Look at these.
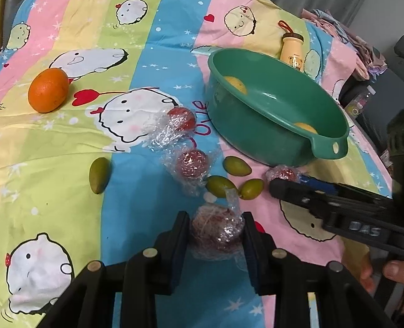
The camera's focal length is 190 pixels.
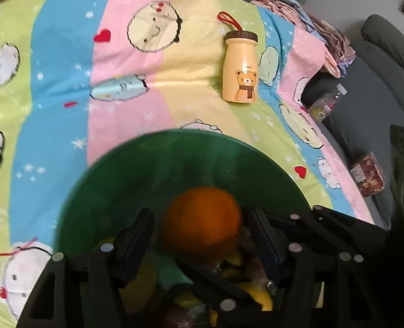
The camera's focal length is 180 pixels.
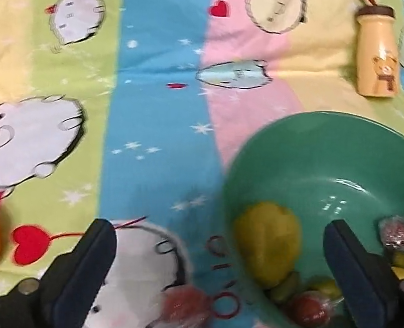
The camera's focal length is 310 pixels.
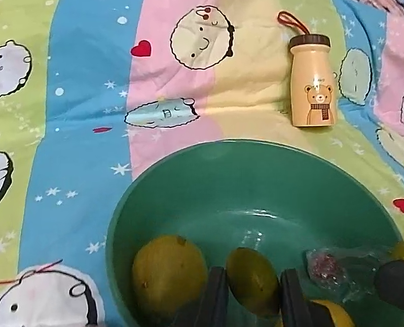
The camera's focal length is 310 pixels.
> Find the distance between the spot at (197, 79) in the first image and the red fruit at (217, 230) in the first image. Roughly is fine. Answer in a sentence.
The real-world distance between the spot at (197, 79) in the first image and the red fruit at (217, 230) in the first image is approximately 279 mm.
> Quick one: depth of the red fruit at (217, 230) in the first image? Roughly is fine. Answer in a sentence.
Relative to the camera, the red fruit at (217, 230) in the first image sits at a depth of 101 mm.
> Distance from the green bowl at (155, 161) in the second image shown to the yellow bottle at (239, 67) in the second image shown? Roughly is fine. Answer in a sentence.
The estimated distance from the green bowl at (155, 161) in the second image shown to the yellow bottle at (239, 67) in the second image shown is 241 mm.
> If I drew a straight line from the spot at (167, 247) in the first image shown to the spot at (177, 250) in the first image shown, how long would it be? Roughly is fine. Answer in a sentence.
The actual distance between the spot at (167, 247) in the first image shown and the spot at (177, 250) in the first image shown is close to 5 mm.
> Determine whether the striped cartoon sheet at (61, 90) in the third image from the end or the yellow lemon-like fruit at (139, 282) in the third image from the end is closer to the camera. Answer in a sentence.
Of the striped cartoon sheet at (61, 90) in the third image from the end and the yellow lemon-like fruit at (139, 282) in the third image from the end, the camera is closer to the yellow lemon-like fruit.
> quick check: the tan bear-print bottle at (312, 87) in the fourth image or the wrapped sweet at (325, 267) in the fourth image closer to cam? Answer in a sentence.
Between the tan bear-print bottle at (312, 87) in the fourth image and the wrapped sweet at (325, 267) in the fourth image, the lens is nearest to the wrapped sweet.
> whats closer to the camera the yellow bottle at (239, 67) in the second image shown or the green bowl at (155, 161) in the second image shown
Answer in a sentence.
In the depth comparison of the yellow bottle at (239, 67) in the second image shown and the green bowl at (155, 161) in the second image shown, the closer one is the green bowl.
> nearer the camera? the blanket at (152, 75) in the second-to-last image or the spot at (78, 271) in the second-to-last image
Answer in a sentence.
For the blanket at (152, 75) in the second-to-last image versus the spot at (78, 271) in the second-to-last image, closer to the camera is the spot at (78, 271) in the second-to-last image.
